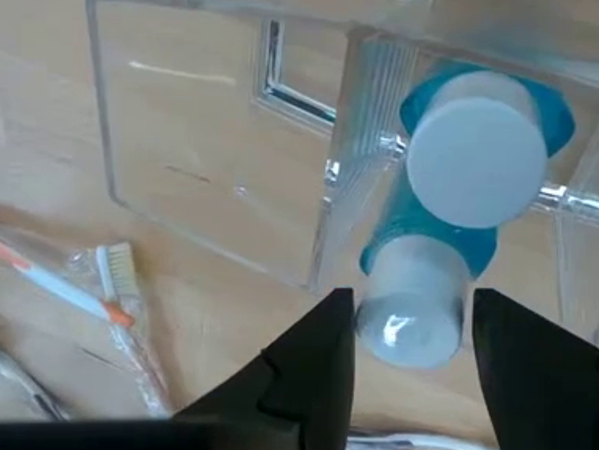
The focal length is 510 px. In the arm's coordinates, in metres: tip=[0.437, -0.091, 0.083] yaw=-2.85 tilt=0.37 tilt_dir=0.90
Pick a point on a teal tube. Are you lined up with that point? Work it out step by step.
Teal tube: pixel (412, 244)
Going straight down, the gripper lands at: (421, 311)
Gap right in the image ≈ -0.003 m
Gap up in the image ≈ 0.015 m
Image right, in the arm's axes = (cos(yaw), sin(yaw)) = (cos(-2.85), sin(-2.85)) = (-0.958, -0.287)
Image up, in the arm's axes = (-sin(yaw), cos(yaw)) = (0.287, -0.958)
Move = gap right * image right + gap up * image up = -0.003 * (-0.958, -0.287) + 0.015 * (0.287, -0.958) = (0.007, -0.014) m
Goal = tip + move = (0.437, -0.091) + (0.007, -0.014) = (0.444, -0.105) m
Length of the move = sqrt(0.007^2 + (-0.014)^2) = 0.016 m
Lined up (within 0.02 m)? 0.016 < 0.02, so yes
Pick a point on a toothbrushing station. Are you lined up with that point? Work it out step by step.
Toothbrushing station: pixel (194, 132)
Going straight down, the gripper lands at: (421, 311)
Gap right in the image ≈ -0.115 m
Gap up in the image ≈ -0.006 m (measured parallel to the ground, though from here the point appears above the landing spot)
Image right, in the arm's axes = (cos(yaw), sin(yaw)) = (cos(-2.85), sin(-2.85)) = (-0.958, -0.287)
Image up, in the arm's axes = (-sin(yaw), cos(yaw)) = (0.287, -0.958)
Move = gap right * image right + gap up * image up = -0.115 * (-0.958, -0.287) + (-0.006) * (0.287, -0.958) = (0.108, 0.039) m
Goal = tip + move = (0.437, -0.091) + (0.108, 0.039) = (0.545, -0.052) m
Length of the move = sqrt(0.108^2 + 0.039^2) = 0.115 m
Lined up (within 0.02 m)? 0.115 >= 0.02, so no
